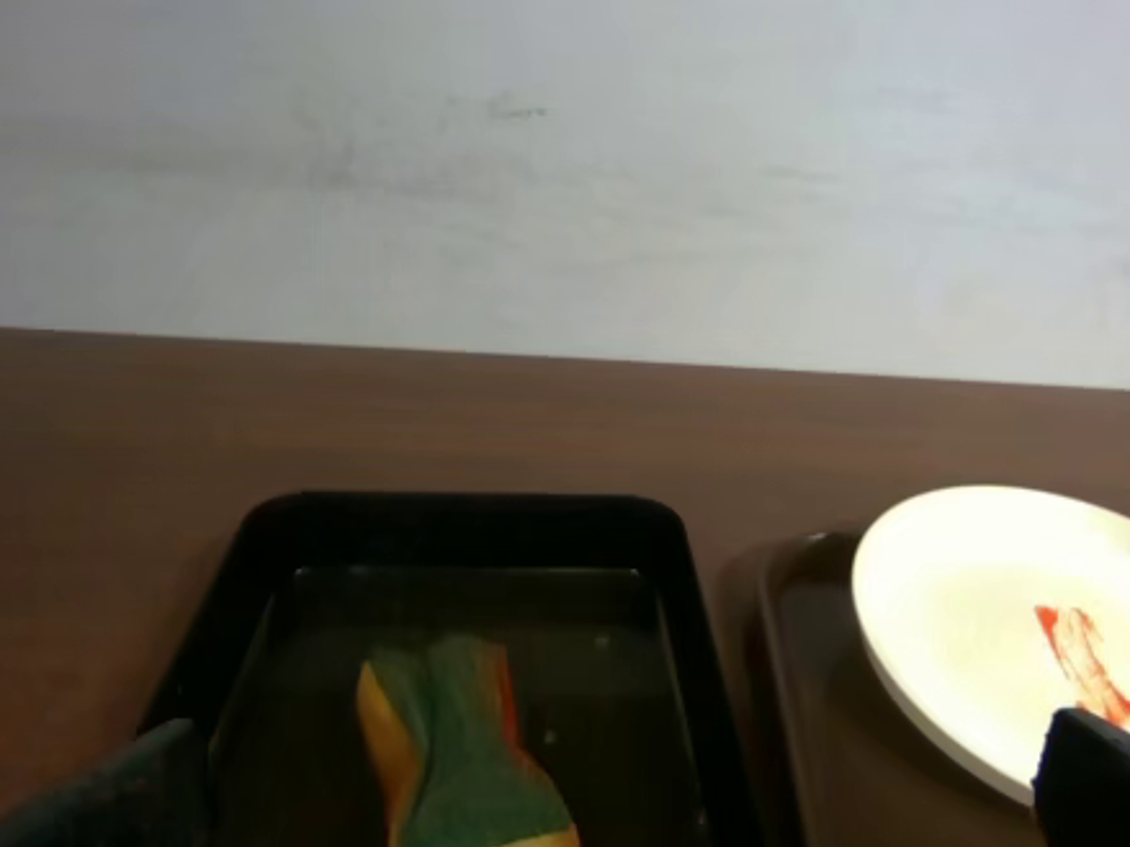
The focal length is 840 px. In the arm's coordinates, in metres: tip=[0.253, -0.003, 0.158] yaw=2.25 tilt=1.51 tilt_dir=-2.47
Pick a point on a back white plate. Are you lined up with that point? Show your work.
Back white plate: at (1087, 639)
Spot straight below the gripper: below the image
Gap right in the image ≈ 0.216 m
Gap up in the image ≈ 0.216 m
Image right, in the arm's axes = (cos(yaw), sin(yaw)) = (cos(2.25), sin(2.25)) = (-0.628, 0.778)
Image up, in the arm's axes = (-sin(yaw), cos(yaw)) = (-0.778, -0.628)
Move = gap right × image right + gap up × image up = 0.216 × (-0.628, 0.778) + 0.216 × (-0.778, -0.628) = (-0.304, 0.032) m
New position = tip + move = (0.253, -0.003) + (-0.304, 0.032) = (-0.051, 0.029) m
Length of the move = √((-0.304)² + 0.032²) = 0.306 m
Lined up (within 0.02 m)? 0.306 ≥ 0.02, so no
